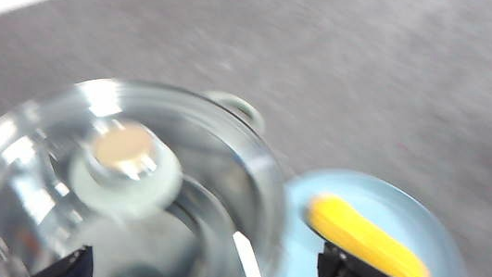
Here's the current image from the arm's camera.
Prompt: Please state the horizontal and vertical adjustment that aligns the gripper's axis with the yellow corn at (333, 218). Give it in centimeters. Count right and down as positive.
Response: 12.9, 12.2

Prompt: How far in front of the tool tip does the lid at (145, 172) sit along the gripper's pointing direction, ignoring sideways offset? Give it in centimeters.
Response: 13.1

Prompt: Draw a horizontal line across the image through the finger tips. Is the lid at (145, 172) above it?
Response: yes

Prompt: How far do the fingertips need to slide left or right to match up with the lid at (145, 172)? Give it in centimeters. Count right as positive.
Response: -3.8

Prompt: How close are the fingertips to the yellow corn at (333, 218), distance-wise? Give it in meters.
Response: 0.326

